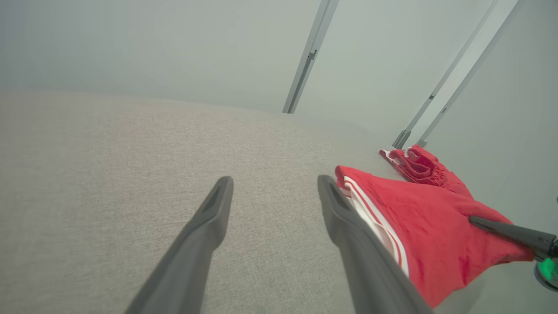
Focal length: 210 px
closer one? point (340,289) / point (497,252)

Point (340,289)

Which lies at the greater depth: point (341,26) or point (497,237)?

Point (341,26)

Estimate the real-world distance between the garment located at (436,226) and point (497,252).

Approx. 7.1 cm

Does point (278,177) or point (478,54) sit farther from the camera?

Point (478,54)

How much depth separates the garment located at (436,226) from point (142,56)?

Approx. 28.8 cm

